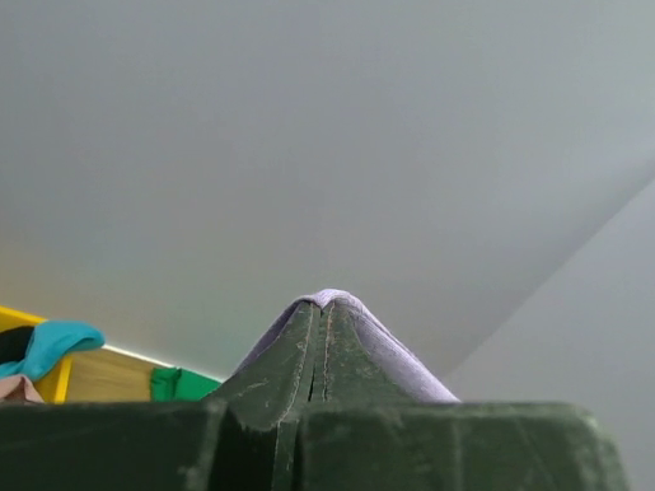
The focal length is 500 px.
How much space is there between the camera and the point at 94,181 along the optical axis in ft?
2.226

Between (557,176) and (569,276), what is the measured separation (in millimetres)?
246

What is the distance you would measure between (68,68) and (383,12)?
0.390m

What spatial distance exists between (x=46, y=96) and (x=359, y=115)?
0.397m

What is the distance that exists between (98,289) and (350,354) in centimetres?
77.0

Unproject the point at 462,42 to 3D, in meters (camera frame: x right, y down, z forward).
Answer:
(0.187, -0.281, 0.686)

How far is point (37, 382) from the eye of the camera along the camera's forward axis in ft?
2.223

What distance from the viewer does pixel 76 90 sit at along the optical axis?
0.610m

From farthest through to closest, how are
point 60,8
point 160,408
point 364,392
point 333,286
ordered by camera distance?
1. point 333,286
2. point 60,8
3. point 364,392
4. point 160,408

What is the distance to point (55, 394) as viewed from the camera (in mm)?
648

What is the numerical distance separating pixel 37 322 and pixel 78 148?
260 mm

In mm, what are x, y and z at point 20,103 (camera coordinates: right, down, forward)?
(-365, -169, 603)

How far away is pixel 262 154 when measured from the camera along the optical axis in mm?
715

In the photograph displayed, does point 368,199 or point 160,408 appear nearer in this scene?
point 160,408

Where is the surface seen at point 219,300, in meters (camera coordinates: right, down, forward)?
(-0.183, 0.094, 0.848)

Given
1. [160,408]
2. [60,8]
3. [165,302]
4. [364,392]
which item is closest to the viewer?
[160,408]

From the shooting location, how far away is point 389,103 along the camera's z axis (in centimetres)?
71.6

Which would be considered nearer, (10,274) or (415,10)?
(415,10)

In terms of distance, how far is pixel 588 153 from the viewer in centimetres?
85.5

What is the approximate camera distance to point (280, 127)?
0.699 meters

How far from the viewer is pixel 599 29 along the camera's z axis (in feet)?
2.374

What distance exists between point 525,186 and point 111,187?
66.9 centimetres

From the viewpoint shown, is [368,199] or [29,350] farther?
[368,199]
